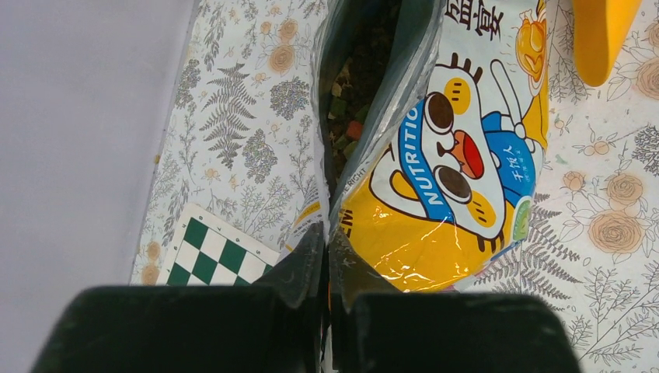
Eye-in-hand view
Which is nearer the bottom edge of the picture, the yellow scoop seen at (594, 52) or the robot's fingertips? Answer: the robot's fingertips
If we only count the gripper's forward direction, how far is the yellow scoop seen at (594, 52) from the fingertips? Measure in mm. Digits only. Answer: 196
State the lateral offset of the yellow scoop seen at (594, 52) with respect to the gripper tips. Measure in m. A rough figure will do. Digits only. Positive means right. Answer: 0.23
